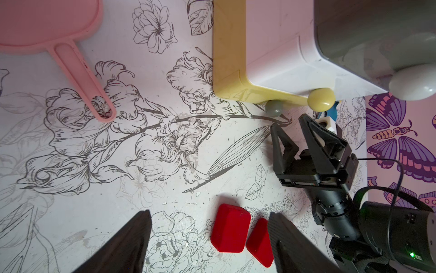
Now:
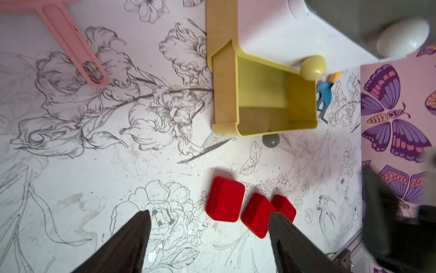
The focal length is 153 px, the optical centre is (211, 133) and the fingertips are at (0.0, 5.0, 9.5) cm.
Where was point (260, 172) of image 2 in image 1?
[266, 196]
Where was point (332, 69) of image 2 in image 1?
[340, 97]
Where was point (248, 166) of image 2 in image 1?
[254, 190]
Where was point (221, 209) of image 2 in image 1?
[226, 237]
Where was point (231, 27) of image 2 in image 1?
[238, 58]
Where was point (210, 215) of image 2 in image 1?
[215, 245]
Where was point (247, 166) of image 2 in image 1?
[252, 191]
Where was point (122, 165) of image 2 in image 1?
[127, 198]
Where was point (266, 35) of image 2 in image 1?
[275, 73]
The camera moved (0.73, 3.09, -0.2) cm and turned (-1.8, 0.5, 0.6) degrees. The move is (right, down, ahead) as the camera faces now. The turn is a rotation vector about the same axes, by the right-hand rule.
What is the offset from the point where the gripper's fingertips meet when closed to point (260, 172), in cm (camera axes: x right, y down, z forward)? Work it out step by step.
In image 1: (266, 196)
Lens distortion: small, but non-square pixels can throw off triangulation
Depth by eye ≈ 29.9 cm
Right of the camera ≈ 9.7 cm
Down from the camera ≈ 7.1 cm
Offset = (right, down, depth) - fingertips = (9.7, 7.1, 29.9) - (0.0, 5.0, 9.5) = (9.7, 2.1, 20.4) cm
Between the fingers? no
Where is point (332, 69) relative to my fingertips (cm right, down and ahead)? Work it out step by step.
In image 1: (340, 97)
Lens distortion: small, but non-square pixels can throw off triangulation
Depth by eye ≈ 23.1 cm
Right of the camera ≈ 18.4 cm
Down from the camera ≈ -9.1 cm
Offset = (right, down, depth) - fingertips = (18.4, -9.1, 23.1) - (0.0, 5.0, 9.5) = (18.4, -14.1, 13.6) cm
Between the fingers? no
